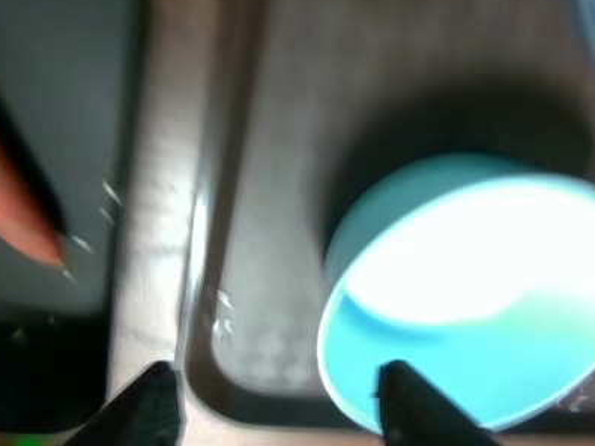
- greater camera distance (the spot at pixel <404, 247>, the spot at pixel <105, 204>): The spot at pixel <404, 247>
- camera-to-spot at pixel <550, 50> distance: 180 mm
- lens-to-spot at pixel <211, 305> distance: 216 mm
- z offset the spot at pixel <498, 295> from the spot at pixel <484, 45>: 60 mm
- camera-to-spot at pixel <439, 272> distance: 224 mm
